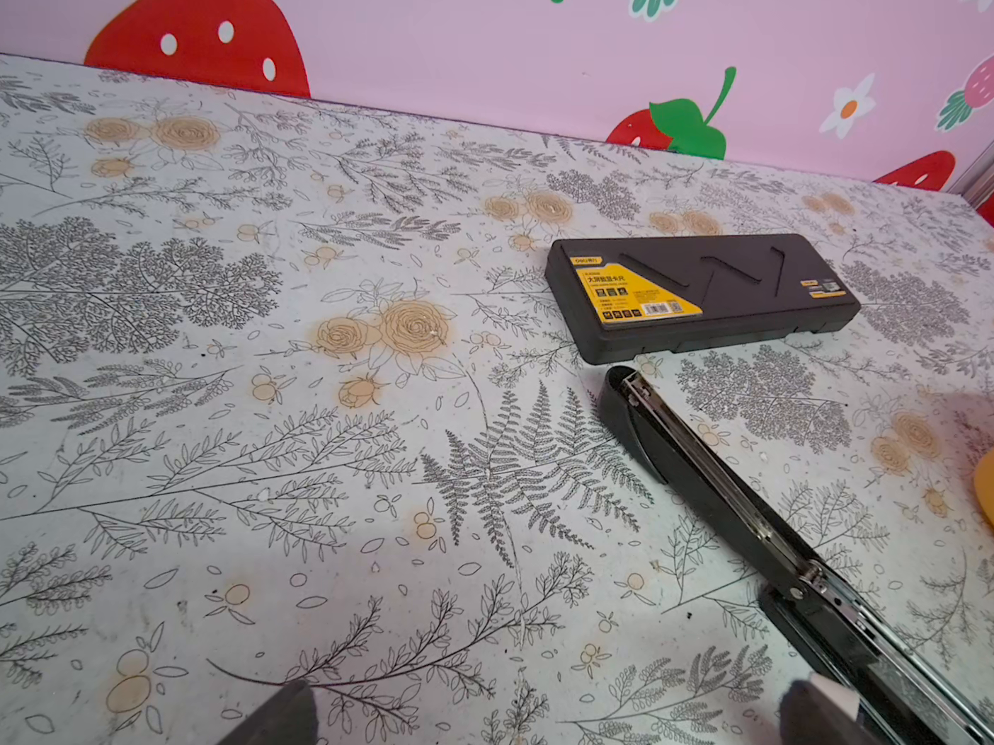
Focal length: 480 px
Prompt: If the gripper travels 50 cm the way it's pointing, do its fingertips stop short of the point level with the yellow label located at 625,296? Reply YES or NO.
Response: NO

Prompt: Would the gripper need to travel left to come in line with the yellow label, which stays still? Reply YES or NO.
Response: NO

Prompt: Which direction, right or left, takes the gripper closer to the black box located at 672,293?
Response: right

Prompt: Is 50 cm forward too far, in the sense that the gripper's fingertips would go past the black box located at 672,293? Reply YES or NO.
Response: YES

